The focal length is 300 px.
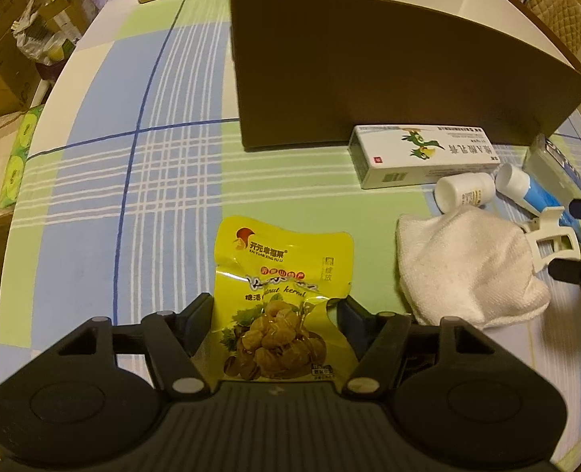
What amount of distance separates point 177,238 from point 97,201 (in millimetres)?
75

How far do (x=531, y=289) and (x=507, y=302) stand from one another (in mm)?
17

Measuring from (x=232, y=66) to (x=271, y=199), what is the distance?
150mm

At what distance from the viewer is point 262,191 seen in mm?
200

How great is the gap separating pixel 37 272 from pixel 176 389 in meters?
0.19

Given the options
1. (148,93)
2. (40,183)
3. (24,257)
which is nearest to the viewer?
(24,257)

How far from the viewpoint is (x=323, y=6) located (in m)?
0.11

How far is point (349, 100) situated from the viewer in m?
0.17

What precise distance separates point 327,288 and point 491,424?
0.396 ft

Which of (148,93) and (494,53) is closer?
(494,53)

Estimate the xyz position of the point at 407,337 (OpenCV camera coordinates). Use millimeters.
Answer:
(38, 33, 88)

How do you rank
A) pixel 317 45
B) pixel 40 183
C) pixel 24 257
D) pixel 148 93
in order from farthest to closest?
1. pixel 148 93
2. pixel 40 183
3. pixel 24 257
4. pixel 317 45

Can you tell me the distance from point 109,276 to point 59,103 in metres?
0.22

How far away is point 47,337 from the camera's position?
0.14 meters

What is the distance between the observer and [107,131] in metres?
0.21

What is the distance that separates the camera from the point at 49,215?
180mm

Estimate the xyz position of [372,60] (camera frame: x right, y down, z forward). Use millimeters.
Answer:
(48, -99, 145)

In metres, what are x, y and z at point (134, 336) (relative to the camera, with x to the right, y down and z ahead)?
(-0.052, 0.034, 0.086)

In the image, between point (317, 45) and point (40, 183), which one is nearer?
point (317, 45)

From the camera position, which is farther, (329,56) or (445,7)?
(445,7)

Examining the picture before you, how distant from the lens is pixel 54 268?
165 millimetres

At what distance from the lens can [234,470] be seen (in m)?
0.04

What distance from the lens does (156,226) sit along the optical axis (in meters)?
0.18
